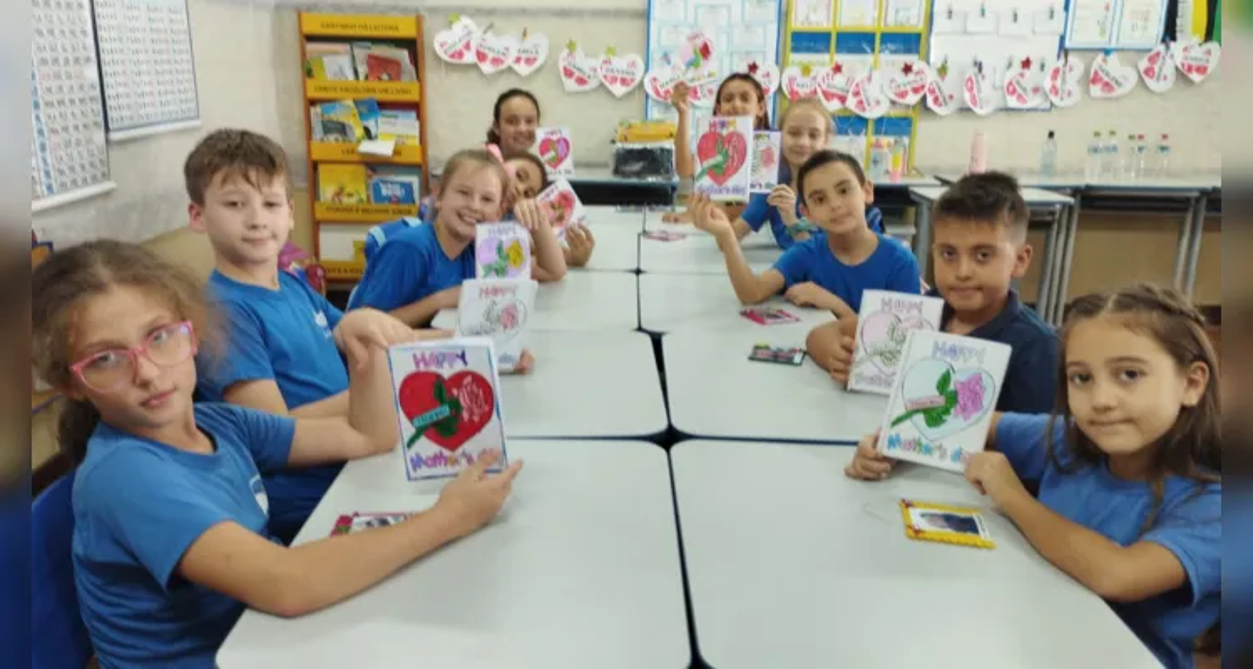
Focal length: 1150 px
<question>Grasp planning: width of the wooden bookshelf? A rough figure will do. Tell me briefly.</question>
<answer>roughly 0.5 m</answer>
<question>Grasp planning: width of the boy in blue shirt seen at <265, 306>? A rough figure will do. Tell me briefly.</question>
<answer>It measures about 0.3 m.</answer>
